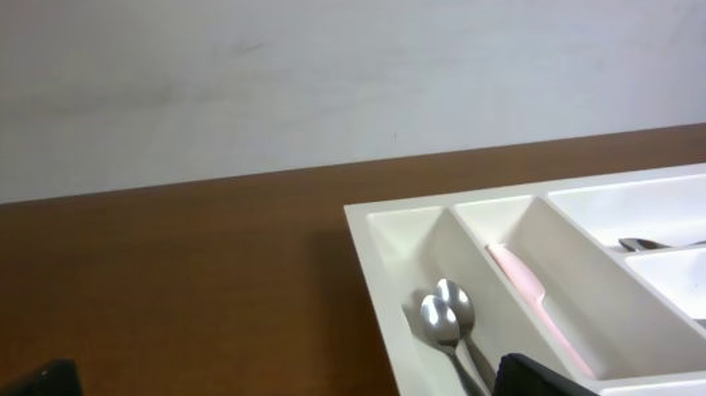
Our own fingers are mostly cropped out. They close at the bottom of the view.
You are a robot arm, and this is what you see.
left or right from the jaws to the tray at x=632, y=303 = right
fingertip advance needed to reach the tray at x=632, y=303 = 6.2 in
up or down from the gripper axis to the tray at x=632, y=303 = down
